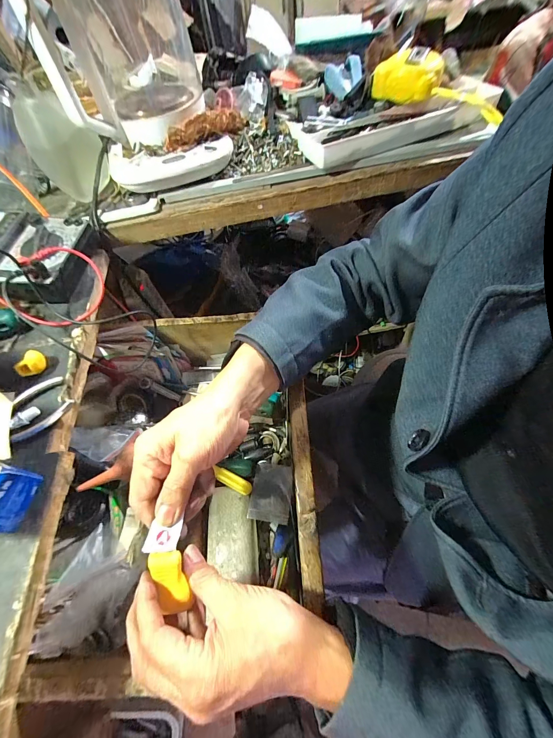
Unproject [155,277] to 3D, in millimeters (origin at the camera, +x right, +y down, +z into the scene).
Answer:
(-280, -211, 709)

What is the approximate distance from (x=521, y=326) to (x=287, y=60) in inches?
20.09

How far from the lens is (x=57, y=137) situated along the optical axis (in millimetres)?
393

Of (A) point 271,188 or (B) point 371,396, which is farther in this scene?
(B) point 371,396

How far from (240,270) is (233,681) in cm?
70.9

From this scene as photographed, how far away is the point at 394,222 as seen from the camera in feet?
1.05

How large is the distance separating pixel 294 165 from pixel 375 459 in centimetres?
47.6

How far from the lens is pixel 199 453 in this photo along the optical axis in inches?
9.62

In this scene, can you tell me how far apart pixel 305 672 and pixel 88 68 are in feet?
2.05

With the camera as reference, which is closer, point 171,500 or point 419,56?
point 171,500

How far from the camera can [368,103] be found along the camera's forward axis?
42.1 centimetres

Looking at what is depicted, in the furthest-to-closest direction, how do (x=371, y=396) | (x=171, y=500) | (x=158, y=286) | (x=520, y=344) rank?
(x=158, y=286)
(x=371, y=396)
(x=171, y=500)
(x=520, y=344)

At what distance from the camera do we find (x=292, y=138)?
0.43 m

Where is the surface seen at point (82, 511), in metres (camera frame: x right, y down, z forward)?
(-0.238, 0.175, 0.377)

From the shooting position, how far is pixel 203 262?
2.336 ft

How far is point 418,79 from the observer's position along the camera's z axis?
393 mm

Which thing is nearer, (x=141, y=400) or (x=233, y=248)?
(x=141, y=400)

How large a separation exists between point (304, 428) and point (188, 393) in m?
0.20

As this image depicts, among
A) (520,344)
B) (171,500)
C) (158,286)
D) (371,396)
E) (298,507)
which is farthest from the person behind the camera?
(158,286)

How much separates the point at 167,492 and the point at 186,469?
0.093 feet

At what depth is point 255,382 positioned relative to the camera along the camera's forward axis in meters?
0.30

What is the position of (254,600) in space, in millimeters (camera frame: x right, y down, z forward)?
(-17, 175, 233)

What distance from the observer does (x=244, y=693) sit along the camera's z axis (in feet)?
0.65
